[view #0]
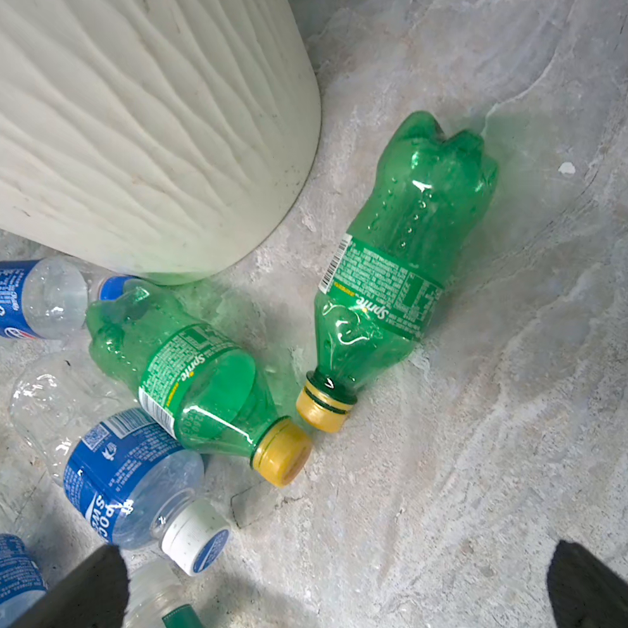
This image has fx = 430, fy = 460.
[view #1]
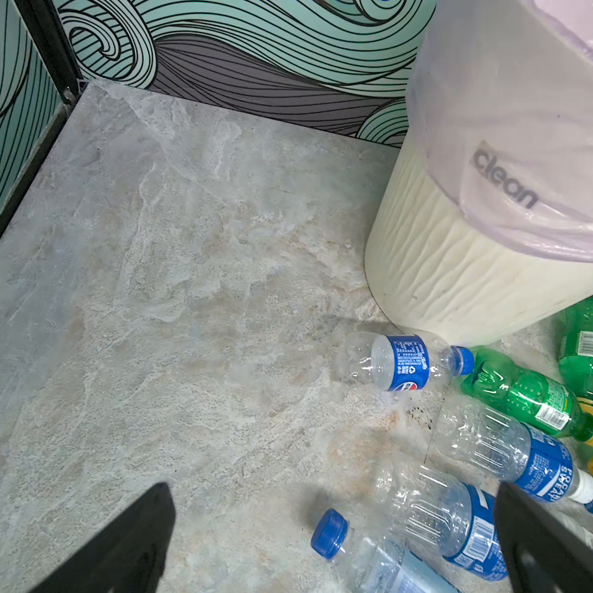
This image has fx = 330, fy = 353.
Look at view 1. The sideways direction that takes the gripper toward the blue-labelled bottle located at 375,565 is right.
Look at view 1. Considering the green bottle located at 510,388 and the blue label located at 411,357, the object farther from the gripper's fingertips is the green bottle.
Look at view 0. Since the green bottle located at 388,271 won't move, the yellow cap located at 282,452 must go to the right in the image to meet it.
